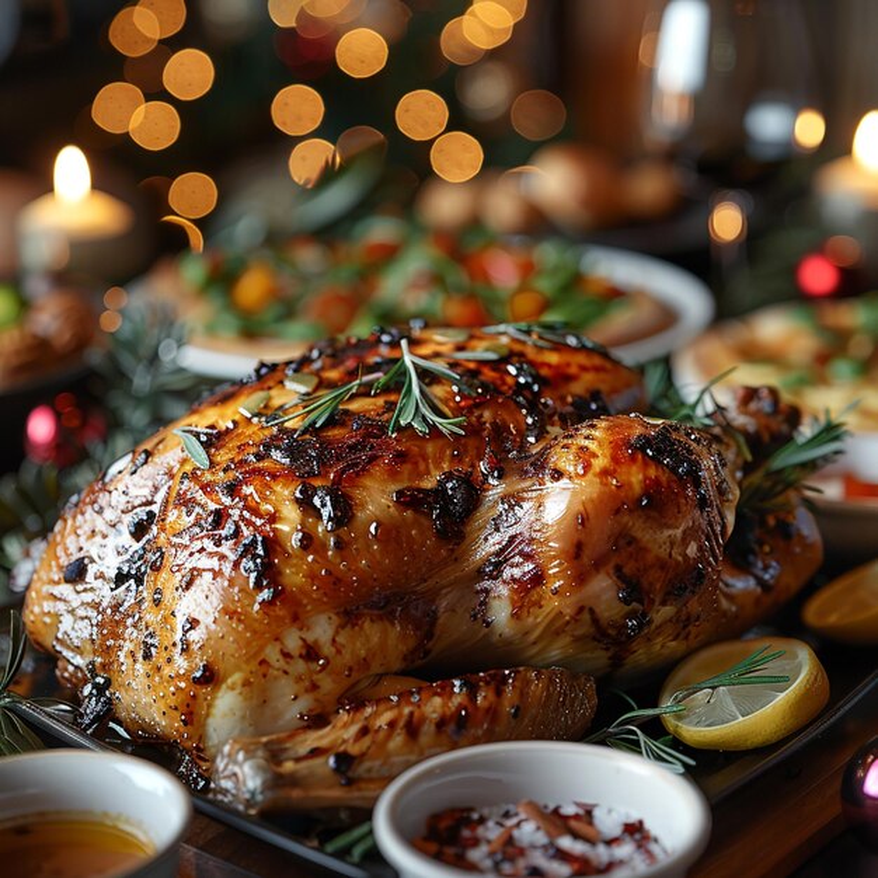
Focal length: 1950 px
Before the grasp: does the lit candle near (73, 223) fit within a 0.055 metres grip aperture? (Y/N) Answer: N
Before the grasp: does the rosemary sprig near (675, 704) fit within a 0.05 metres grip aperture? (Y/N) Answer: Y
Judging true size rather than image size, which is larger, the lemon slice near (749, 700) or the blurred salad platter near (421, 289)? Answer: The blurred salad platter
Can you tell me whether the blurred salad platter near (421, 289) or the lit candle near (73, 223) is closer to the camera? Answer: The blurred salad platter
Depth-wise, which is further back, the blurred white plate near (593, 260) or the lemon slice near (749, 700)? Answer: The blurred white plate
How far is the rosemary sprig near (675, 704) from me, looking through this camera? Answer: About 0.658 metres
